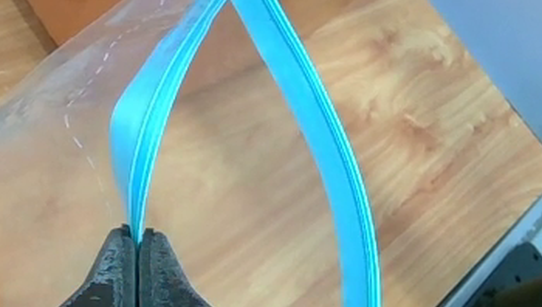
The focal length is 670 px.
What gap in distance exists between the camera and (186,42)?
158 mm

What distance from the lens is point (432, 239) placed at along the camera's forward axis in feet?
1.879

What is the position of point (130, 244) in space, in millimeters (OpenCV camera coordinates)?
(-28, 18, 132)

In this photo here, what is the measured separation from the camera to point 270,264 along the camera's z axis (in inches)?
18.24

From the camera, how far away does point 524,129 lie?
73.5cm

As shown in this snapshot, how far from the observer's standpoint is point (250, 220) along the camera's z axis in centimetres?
47.1

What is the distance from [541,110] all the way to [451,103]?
17.6 cm

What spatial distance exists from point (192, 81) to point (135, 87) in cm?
33.8

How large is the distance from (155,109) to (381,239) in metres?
0.415

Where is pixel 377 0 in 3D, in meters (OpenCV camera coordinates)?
(0.101, -0.151, 0.697)

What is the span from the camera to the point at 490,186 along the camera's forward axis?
654mm

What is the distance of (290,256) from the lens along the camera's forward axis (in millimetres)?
477

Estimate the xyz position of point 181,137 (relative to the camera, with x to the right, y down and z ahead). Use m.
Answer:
(-0.064, -0.011, 0.470)

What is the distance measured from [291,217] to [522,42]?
421 mm

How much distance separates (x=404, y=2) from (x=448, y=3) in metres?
0.109

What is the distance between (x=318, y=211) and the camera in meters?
0.513

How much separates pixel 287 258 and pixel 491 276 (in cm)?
20.1

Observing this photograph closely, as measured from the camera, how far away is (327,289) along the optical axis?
0.482 m
